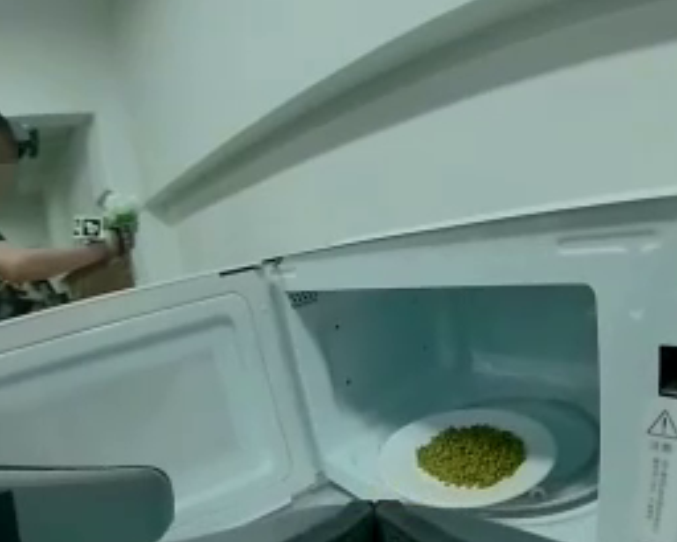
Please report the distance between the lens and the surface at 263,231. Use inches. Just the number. 70.1
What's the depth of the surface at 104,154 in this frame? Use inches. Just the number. 91.9
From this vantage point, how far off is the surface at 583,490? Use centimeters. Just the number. 23.6
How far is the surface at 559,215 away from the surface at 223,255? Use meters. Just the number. 2.052
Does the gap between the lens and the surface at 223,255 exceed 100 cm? yes
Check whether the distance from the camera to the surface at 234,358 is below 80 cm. yes
